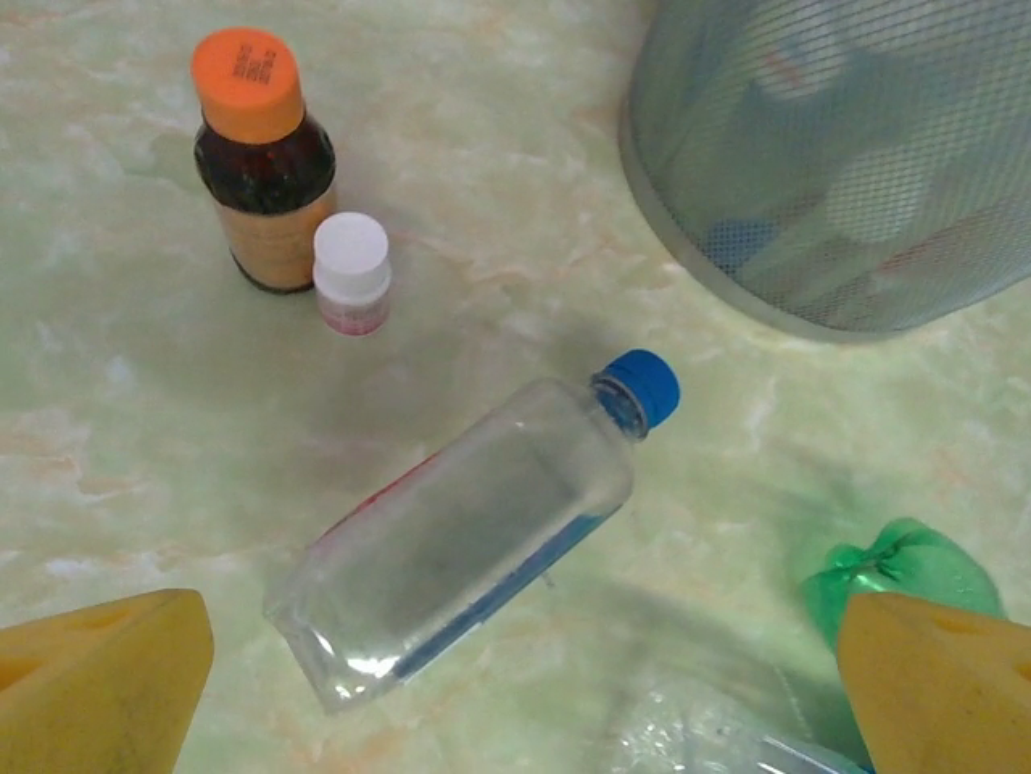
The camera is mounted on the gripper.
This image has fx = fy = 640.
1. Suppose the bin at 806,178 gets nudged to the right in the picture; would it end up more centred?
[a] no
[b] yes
a
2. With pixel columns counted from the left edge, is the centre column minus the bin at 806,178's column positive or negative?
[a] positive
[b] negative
b
